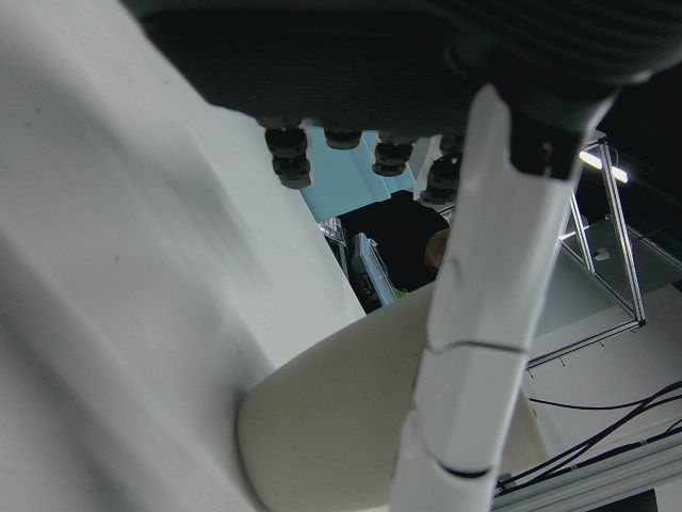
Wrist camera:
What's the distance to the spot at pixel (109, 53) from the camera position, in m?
0.228 metres from the camera.
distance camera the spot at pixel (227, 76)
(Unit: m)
The depth is 0.083 metres.
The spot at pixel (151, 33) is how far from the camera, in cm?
That's 7.7 centimetres.
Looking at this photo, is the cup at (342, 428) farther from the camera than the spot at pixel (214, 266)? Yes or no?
No.
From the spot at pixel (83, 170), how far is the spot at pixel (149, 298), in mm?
Somewhere around 49 millimetres.
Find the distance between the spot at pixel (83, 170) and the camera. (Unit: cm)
The camera is 16.9 centimetres from the spot at pixel (83, 170).
